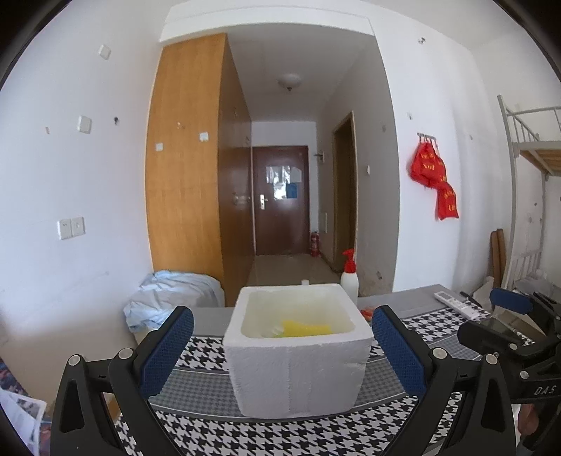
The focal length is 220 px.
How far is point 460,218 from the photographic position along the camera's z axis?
1.410 metres

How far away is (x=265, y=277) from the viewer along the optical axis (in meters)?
2.970

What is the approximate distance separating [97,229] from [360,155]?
2.255 meters

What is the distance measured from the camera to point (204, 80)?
1.206m

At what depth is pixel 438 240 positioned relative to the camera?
56.61 inches

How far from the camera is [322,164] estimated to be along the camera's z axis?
138.28 inches

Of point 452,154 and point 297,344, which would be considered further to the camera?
point 452,154

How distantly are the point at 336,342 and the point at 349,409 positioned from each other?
0.525 feet

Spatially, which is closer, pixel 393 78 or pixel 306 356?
pixel 306 356

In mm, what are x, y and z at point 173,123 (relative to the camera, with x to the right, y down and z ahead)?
(-807, -893, 1266)

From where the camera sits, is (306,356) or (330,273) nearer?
(306,356)

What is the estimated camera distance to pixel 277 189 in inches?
153.19

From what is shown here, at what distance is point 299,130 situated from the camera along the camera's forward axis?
12.102ft

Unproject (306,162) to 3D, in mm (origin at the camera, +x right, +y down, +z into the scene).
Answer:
(454, -1519, 3813)

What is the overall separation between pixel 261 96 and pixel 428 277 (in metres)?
3.039

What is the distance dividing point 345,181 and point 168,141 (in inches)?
88.89

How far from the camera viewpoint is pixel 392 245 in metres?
1.499

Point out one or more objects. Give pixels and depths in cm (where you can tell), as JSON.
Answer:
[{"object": "houndstooth tablecloth", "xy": [245, 431]}, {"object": "white foam box", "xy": [296, 354], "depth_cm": 22.2}]
